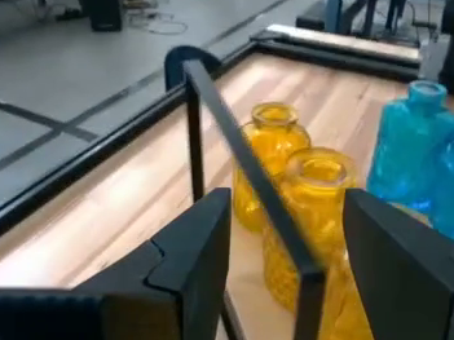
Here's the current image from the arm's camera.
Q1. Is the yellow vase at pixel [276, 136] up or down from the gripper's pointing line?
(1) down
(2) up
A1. 1

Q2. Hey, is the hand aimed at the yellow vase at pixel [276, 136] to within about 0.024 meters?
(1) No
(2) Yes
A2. 1

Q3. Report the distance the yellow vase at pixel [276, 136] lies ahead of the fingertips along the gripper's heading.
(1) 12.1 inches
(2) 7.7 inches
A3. 2

